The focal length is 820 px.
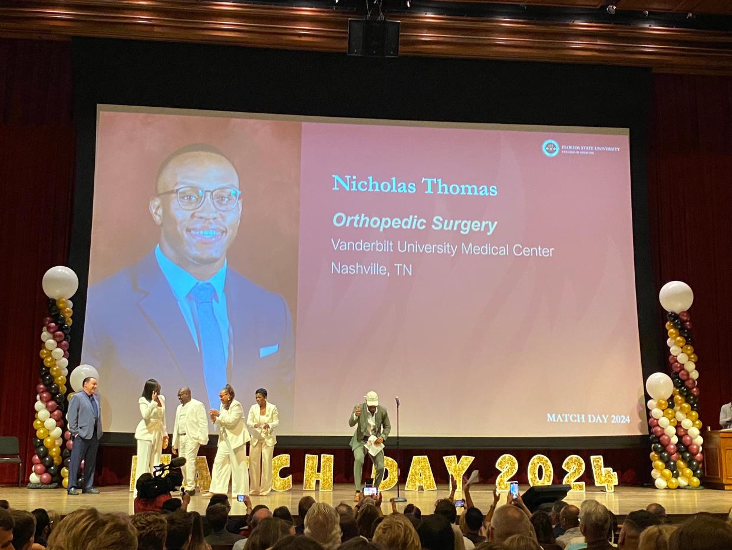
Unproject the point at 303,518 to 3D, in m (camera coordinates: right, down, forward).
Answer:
(-0.34, 1.31, 4.42)

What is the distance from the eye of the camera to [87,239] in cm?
1029

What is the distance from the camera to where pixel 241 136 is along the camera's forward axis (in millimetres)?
10656

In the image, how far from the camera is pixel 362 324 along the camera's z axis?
10391 mm

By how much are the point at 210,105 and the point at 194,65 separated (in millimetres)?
565

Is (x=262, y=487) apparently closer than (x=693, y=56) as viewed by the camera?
Yes

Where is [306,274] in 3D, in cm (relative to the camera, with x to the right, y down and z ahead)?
(-76, 0, 1042)

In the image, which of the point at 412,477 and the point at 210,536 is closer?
the point at 210,536

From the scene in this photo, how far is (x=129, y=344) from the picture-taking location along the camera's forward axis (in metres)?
10.1

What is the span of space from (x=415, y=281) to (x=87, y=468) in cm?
450

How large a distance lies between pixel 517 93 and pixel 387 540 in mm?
9422

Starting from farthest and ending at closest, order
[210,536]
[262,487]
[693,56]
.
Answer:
[693,56] → [262,487] → [210,536]

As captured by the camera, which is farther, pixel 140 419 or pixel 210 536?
pixel 140 419

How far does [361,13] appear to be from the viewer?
10625 millimetres

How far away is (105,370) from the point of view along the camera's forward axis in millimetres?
9984

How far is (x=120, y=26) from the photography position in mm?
10367

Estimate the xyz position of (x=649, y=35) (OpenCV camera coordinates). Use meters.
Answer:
(3.80, -3.20, 11.03)

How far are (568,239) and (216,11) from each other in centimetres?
541

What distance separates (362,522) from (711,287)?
9.08 m

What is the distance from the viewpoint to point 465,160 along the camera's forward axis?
10.9 meters

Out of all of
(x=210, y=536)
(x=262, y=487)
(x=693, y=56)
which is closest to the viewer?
(x=210, y=536)

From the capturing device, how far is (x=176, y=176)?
34.3ft

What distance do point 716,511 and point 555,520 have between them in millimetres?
3533
